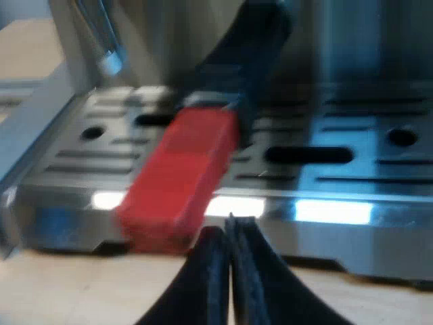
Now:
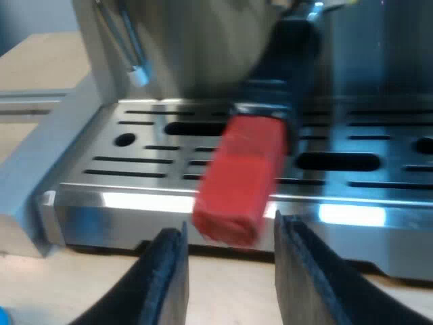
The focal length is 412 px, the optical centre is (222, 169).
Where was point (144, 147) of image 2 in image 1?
[111, 142]
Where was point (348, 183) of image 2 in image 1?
[315, 179]
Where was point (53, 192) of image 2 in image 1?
[12, 192]
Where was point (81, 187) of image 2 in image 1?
[42, 185]
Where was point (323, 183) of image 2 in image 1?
[290, 178]
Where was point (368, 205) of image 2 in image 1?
[337, 200]
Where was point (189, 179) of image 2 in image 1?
hidden
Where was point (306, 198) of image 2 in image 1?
[274, 193]
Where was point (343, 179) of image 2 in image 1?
[311, 174]
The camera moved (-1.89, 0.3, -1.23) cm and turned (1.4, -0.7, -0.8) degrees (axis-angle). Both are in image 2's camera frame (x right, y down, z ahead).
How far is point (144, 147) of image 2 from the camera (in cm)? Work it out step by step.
In image 1: (111, 142)
Lens distortion: small
Corrected for the turn = (111, 142) rotated by (-1.4, 0.7, 0.8) degrees = (117, 151)
Parallax in x = 117 - 144 = -27 px
Pixels from centre = 117 - 222 = -105 px
Depth = (focal length × move right - pixels from centre × move ahead) / parallax = (412 × (-1.89) - (-105) × (-1.23)) / (-27) = (-778.68 - 129.15) / (-27) = -907.83 / (-27) = 33.6 cm
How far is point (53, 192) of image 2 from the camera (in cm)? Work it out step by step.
In image 1: (12, 192)
Lens distortion: small
Corrected for the turn = (12, 192) rotated by (-1.4, 0.7, 0.8) degrees = (18, 199)
Parallax in x = 18 - 53 = -35 px
Pixels from centre = 18 - 222 = -204 px
Depth = (focal length × move right - pixels from centre × move ahead) / parallax = (412 × (-1.89) - (-204) × (-1.23)) / (-35) = (-778.68 - 250.92) / (-35) = -1029.6 / (-35) = 29.4 cm
